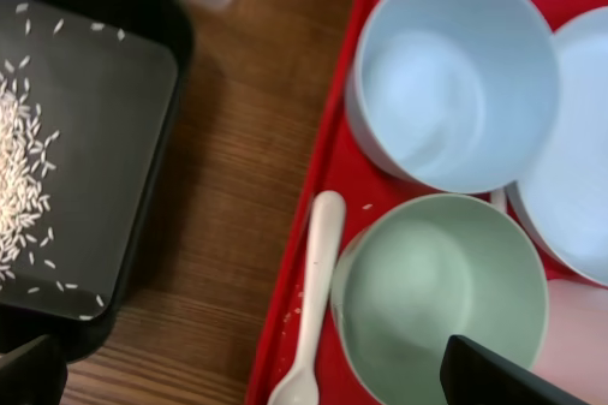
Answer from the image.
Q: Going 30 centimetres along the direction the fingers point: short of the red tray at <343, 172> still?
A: No
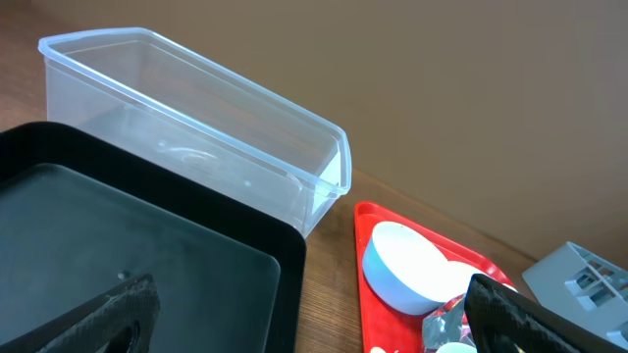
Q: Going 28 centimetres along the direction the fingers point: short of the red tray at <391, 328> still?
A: No
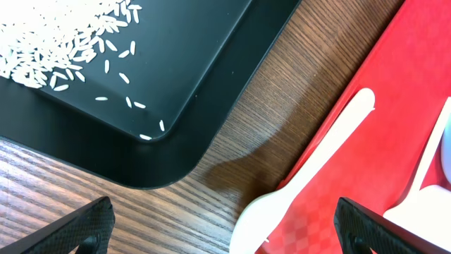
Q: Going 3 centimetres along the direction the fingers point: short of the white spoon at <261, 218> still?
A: Yes
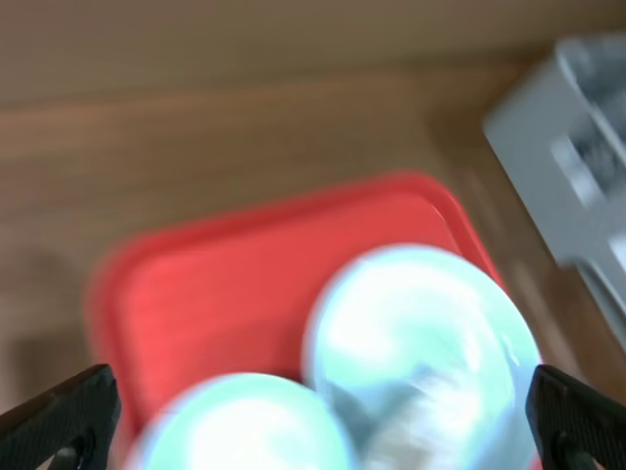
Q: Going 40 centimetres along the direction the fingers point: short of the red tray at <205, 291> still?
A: No
